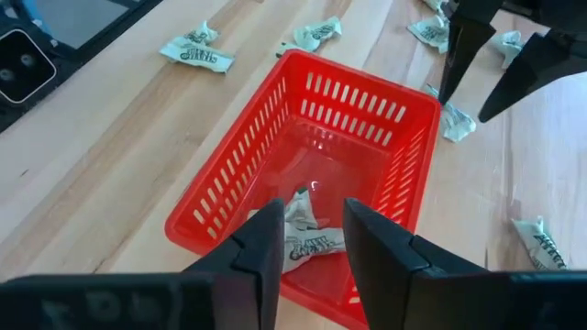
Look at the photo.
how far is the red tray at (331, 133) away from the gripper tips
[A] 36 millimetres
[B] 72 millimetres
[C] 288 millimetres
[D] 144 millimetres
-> D
